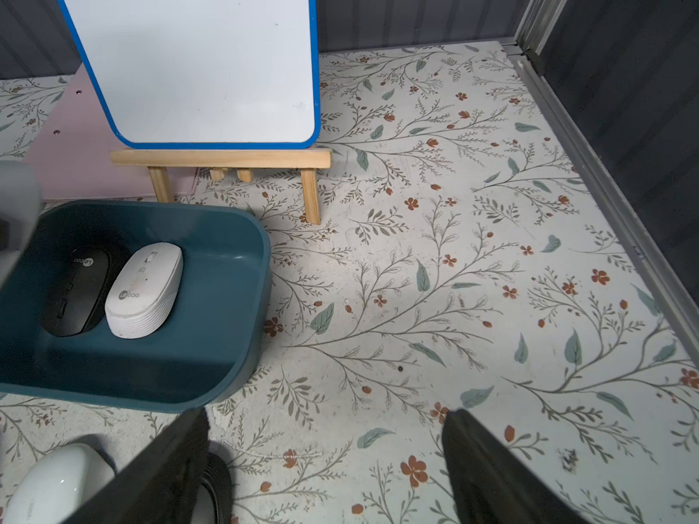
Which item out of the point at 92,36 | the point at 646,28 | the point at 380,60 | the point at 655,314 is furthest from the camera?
the point at 380,60

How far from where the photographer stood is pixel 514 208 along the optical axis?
36.0 cm

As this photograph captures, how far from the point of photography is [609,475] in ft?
0.793

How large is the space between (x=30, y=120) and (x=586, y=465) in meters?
0.804

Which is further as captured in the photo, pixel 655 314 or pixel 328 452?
pixel 655 314

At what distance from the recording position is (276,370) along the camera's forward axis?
0.269 meters

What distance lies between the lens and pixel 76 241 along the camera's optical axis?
0.936 feet

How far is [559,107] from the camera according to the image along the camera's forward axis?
0.503 m

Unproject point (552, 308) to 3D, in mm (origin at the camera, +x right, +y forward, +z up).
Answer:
(196, 303, -41)

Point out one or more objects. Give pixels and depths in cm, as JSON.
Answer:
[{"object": "boxed white mouse", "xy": [146, 291], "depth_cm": 26.6}, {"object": "boxed black mouse", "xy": [75, 294], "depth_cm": 26.5}, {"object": "floral mat", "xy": [466, 271], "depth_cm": 31.9}]

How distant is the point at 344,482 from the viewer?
0.233 metres

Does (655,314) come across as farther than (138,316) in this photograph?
Yes

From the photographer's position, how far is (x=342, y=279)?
1.025 ft

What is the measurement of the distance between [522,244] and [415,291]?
0.438ft

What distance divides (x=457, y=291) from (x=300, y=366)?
0.560ft

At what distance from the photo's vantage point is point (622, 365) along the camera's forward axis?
0.916ft

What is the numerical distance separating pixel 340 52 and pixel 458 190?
0.354m

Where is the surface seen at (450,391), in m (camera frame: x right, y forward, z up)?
(0.087, 0.265, -0.105)
